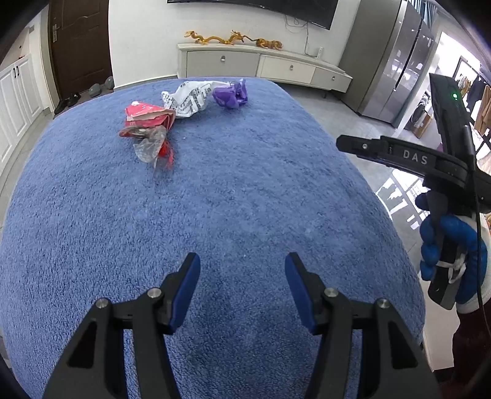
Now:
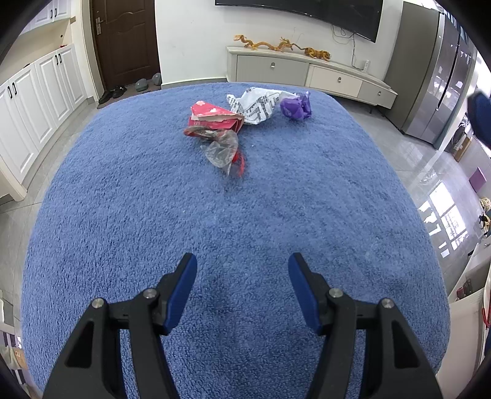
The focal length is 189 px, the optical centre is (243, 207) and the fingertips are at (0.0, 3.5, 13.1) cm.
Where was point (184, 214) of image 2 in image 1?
[120, 211]
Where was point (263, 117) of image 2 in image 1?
[195, 109]
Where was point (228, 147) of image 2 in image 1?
[155, 142]
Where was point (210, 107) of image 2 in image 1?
[143, 106]
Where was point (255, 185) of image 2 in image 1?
[185, 175]
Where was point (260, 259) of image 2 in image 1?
[189, 247]
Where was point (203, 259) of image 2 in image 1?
[137, 252]
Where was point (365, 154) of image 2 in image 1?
[305, 133]
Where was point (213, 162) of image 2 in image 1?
[142, 158]
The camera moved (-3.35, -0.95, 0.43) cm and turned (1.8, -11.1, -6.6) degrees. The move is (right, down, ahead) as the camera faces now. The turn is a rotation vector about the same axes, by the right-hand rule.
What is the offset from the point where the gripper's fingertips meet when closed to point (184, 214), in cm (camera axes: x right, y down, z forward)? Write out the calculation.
In image 1: (120, 211)
Lens distortion: too large to triangulate
Depth ≈ 17.6 cm
Right of the camera ≈ -5.7 cm
Down from the camera ≈ 0.7 cm
From the fingertips = (right, down, depth) - fingertips = (-5.7, 0.7, 17.6) - (0.0, 3.5, 13.1) = (-5.7, -2.8, 4.5) cm
Would closing now pinch that exact spot? no
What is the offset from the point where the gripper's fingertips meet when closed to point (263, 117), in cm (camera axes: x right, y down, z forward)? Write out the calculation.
In image 1: (195, 109)
Lens distortion: too large to triangulate
Depth ≈ 24.5 cm
Right of the camera ≈ 2.8 cm
Down from the camera ≈ -12.7 cm
From the fingertips = (right, down, depth) - fingertips = (2.8, -12.7, 24.5) - (0.0, 3.5, 13.1) = (2.8, -16.2, 11.4) cm
Would closing now pinch that exact spot? no
